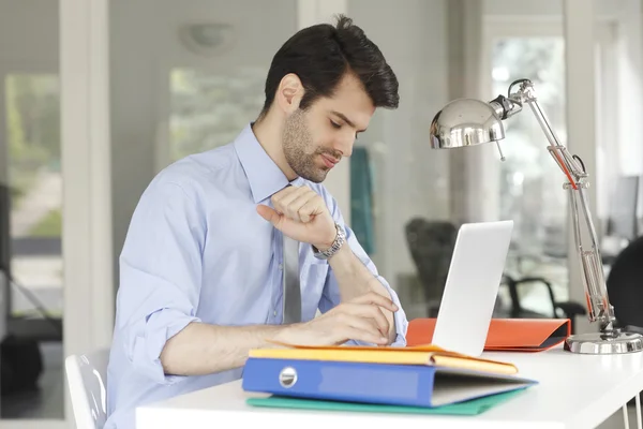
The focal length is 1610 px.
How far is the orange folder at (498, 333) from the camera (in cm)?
356.5
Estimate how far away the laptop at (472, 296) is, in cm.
319.9
